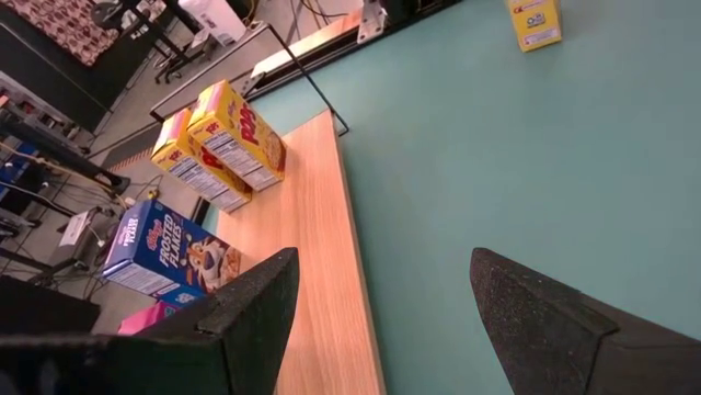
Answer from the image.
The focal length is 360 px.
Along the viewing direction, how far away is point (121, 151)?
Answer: Along the camera's viewing axis, point (121, 151) is 3974 mm out.
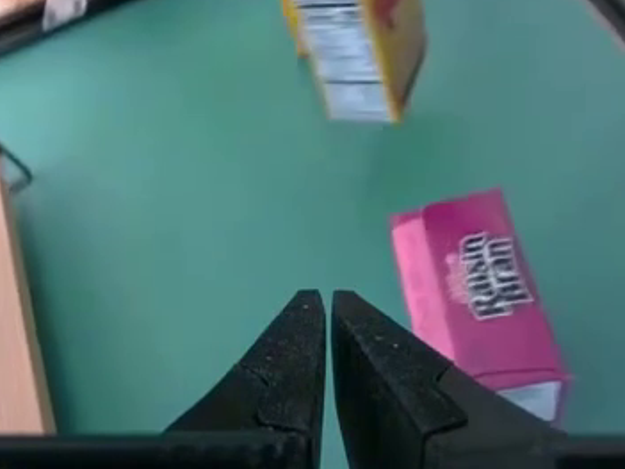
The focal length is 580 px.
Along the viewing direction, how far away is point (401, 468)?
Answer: Along the camera's viewing axis, point (401, 468) is 66 mm out.
